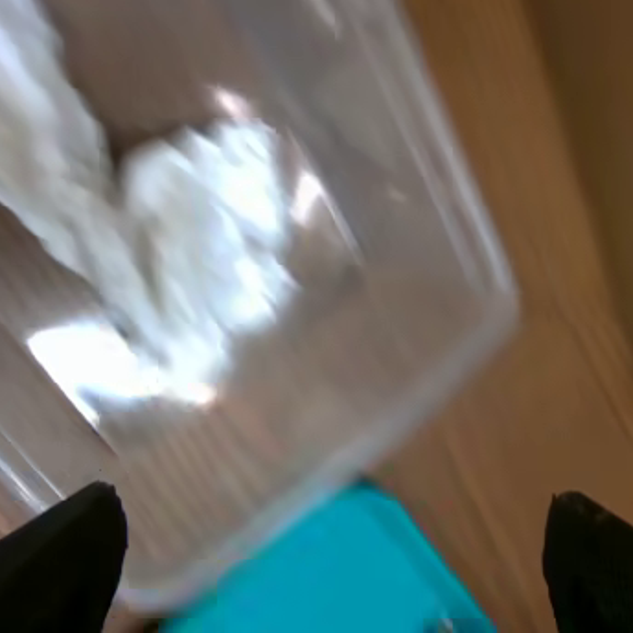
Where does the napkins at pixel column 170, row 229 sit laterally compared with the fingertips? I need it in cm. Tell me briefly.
7.1 centimetres left, approximately.

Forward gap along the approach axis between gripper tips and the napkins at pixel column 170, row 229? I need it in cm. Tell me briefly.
Around 17.4 centimetres to go.

